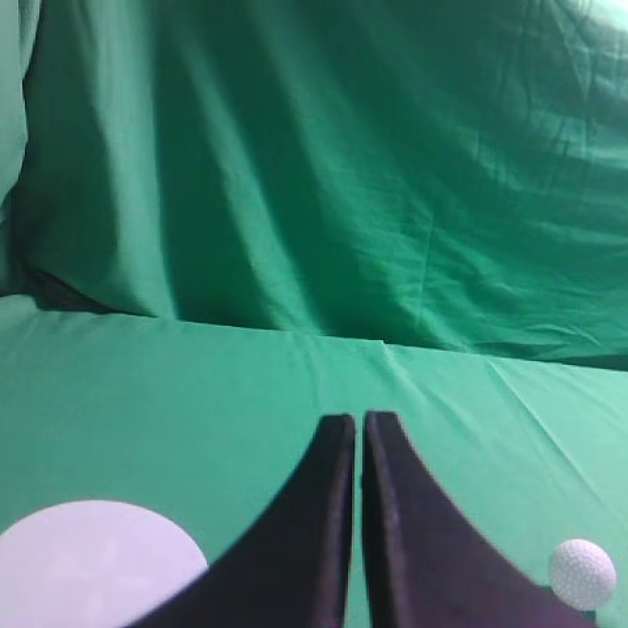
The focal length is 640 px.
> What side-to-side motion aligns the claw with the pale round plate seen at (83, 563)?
150 millimeters to the left.
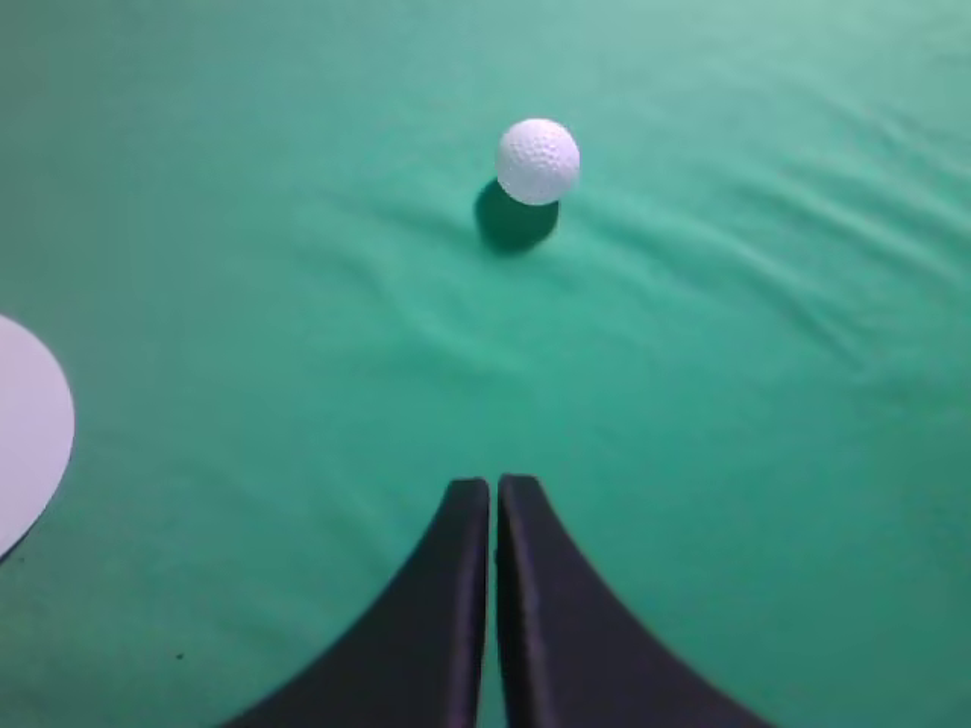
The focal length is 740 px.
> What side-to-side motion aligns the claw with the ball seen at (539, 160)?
20 millimeters to the right.
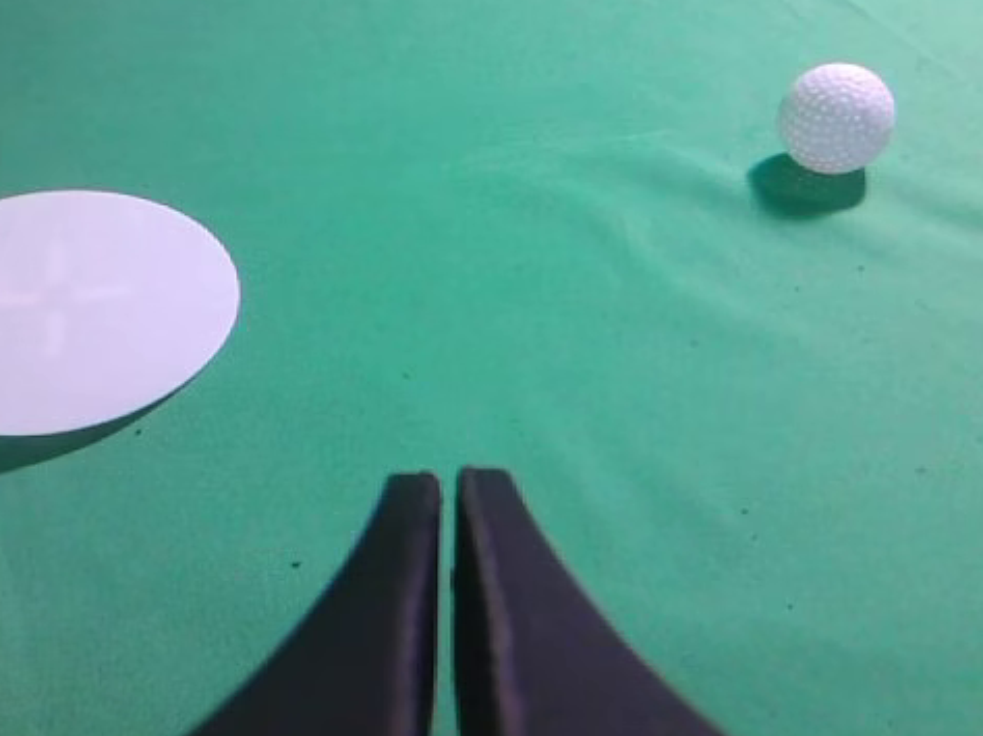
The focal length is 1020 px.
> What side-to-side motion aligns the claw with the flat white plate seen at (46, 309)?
131 millimeters to the left.
